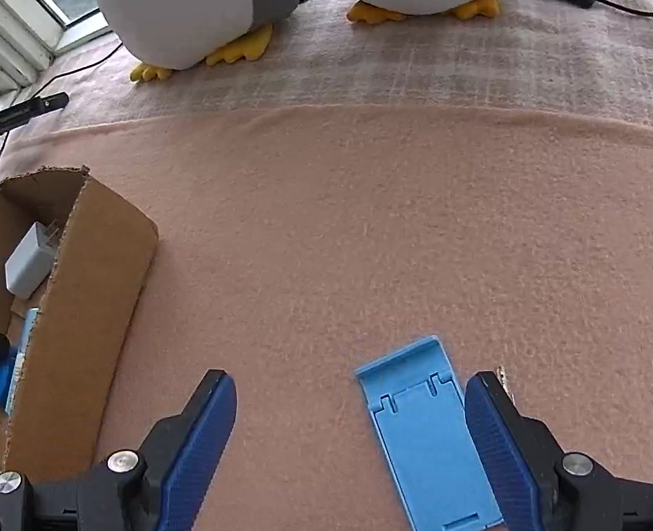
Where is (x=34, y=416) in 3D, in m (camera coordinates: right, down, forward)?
(-0.141, 0.071, 0.160)

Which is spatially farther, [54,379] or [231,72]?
[231,72]

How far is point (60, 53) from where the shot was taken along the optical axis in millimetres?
503

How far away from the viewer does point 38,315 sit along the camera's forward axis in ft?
0.536

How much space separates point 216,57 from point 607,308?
31.2 centimetres

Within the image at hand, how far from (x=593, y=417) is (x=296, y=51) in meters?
0.284

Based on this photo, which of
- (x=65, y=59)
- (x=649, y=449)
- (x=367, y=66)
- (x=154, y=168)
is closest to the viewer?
(x=649, y=449)

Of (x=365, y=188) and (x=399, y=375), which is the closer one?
(x=399, y=375)

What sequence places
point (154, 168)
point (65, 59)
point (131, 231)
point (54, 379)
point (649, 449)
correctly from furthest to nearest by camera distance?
point (65, 59) > point (154, 168) > point (131, 231) > point (54, 379) > point (649, 449)

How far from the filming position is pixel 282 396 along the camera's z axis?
0.179m

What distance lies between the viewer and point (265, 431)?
175 millimetres

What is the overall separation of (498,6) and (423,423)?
0.847 ft

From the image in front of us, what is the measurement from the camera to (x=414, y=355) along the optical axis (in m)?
0.163

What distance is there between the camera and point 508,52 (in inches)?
8.36

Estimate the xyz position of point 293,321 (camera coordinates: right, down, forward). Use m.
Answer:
(-0.015, 0.025, 0.191)

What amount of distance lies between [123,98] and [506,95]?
1.081ft

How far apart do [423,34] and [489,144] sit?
104 millimetres

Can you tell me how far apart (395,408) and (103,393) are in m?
0.159

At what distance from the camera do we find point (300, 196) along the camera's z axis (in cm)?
21.8

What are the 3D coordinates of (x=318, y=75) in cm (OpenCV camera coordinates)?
(-0.6, -12.2, 25.6)

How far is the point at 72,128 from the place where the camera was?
0.370 metres

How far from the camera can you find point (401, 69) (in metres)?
0.233

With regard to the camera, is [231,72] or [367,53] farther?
[231,72]
